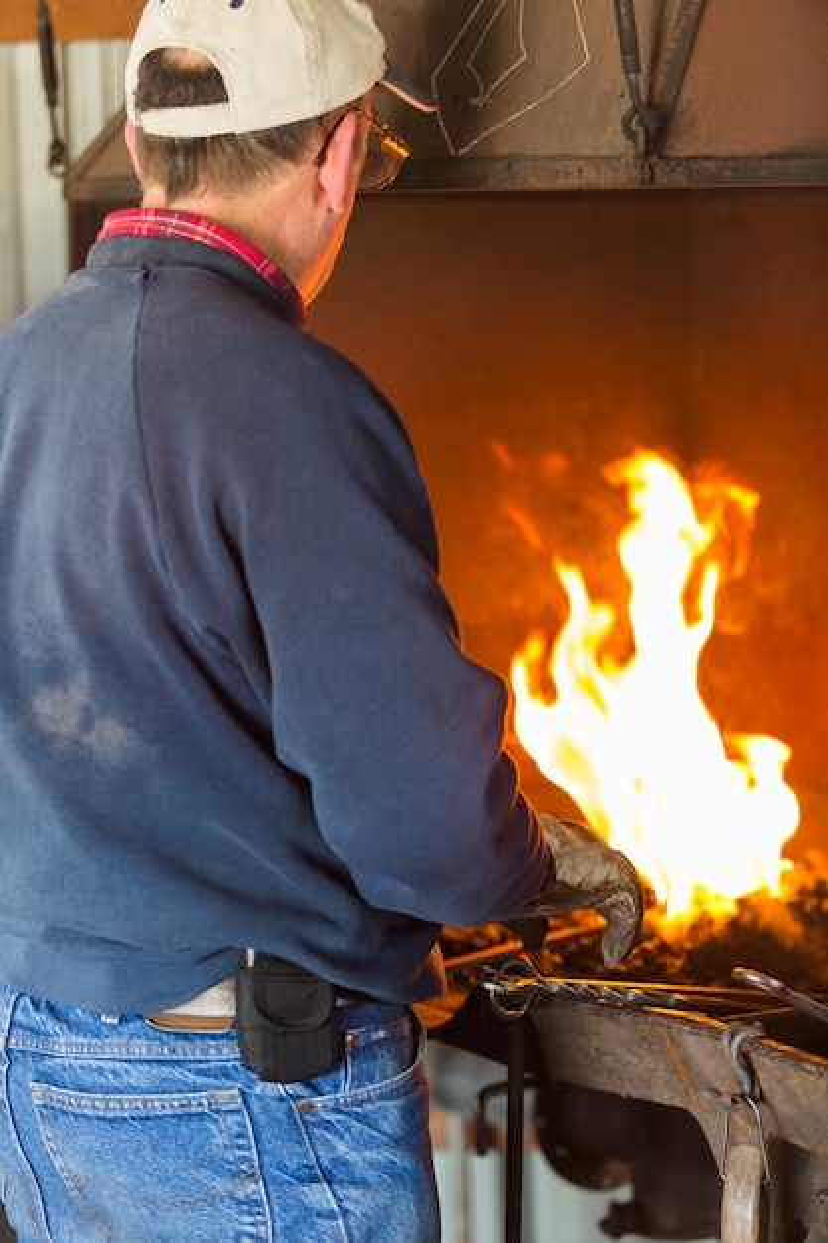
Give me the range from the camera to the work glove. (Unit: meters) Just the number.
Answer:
2.29
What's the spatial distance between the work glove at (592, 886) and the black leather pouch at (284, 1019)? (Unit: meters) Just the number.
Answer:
0.38
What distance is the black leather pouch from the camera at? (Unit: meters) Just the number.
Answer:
2.02
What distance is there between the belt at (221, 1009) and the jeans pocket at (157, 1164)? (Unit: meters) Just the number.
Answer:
0.13
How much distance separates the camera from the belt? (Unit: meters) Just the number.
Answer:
2.05
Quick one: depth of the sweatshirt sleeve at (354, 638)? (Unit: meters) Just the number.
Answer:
1.90
